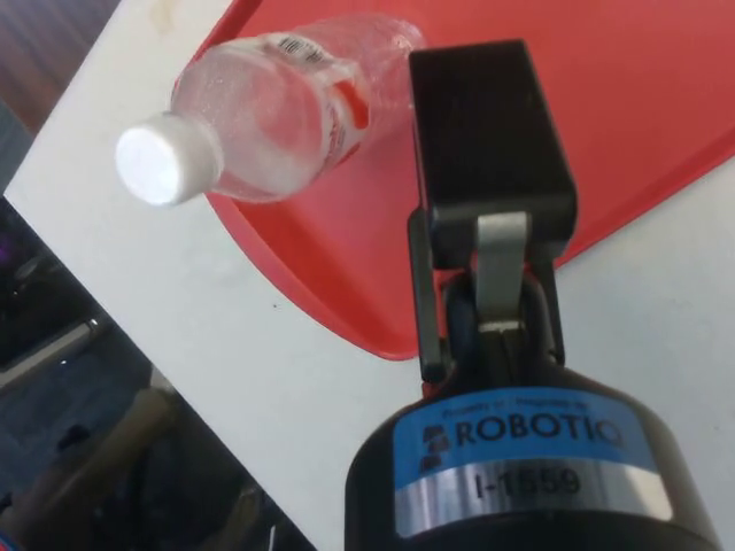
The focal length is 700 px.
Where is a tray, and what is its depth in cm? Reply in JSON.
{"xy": [656, 102], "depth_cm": 38.3}
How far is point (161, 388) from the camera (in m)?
1.85
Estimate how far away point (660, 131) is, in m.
0.39
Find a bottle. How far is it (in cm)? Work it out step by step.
Pixel: (270, 109)
Edge pixels: (257, 37), (288, 196)
Apparent size = sqrt((288 - 257)^2 + (196 - 37)^2) = 162 px
Real size: about 6.4 cm
Distance from the camera = focal length * real size / apparent size = 700 * 6.4 / 162 = 27.7 cm
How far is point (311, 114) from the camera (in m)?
0.28
